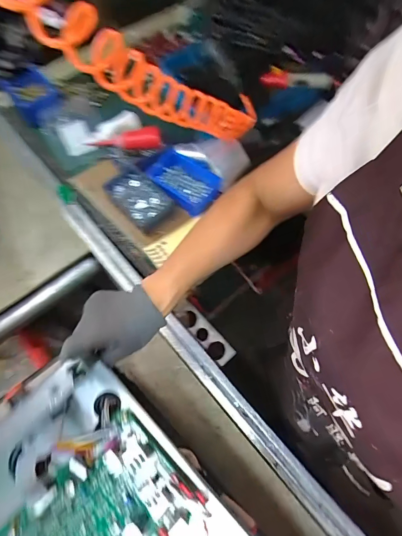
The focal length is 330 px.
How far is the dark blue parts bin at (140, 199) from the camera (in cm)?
73.3
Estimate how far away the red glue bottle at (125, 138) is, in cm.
76.7
